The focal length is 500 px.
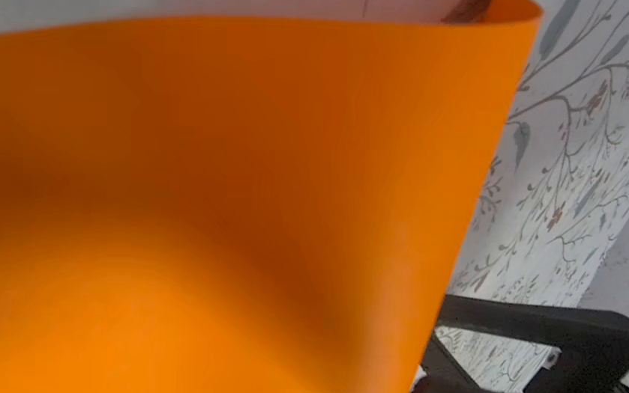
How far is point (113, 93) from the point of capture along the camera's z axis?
6.9 cm

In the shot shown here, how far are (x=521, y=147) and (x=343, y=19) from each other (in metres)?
0.138

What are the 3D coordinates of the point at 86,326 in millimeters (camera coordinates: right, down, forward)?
(-40, 21, 80)

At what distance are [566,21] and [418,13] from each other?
9.5 centimetres

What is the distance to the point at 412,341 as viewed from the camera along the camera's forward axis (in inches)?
5.41

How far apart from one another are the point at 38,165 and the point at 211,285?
1.65 inches

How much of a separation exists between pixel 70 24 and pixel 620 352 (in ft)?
0.637

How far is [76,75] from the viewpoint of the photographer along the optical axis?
0.209 feet

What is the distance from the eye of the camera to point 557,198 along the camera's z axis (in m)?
0.304

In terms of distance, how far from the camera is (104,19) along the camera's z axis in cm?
6.5

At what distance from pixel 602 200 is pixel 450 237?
31.1 centimetres

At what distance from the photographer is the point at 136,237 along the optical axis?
0.265 ft

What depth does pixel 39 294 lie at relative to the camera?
0.234 feet

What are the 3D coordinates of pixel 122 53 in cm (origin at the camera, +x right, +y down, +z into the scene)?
(-2.8, -1.9, 6.8)

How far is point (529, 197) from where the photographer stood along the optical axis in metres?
0.262

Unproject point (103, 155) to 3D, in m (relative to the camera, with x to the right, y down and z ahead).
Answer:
(-0.032, -0.006, 0.071)

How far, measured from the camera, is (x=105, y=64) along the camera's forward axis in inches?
2.61
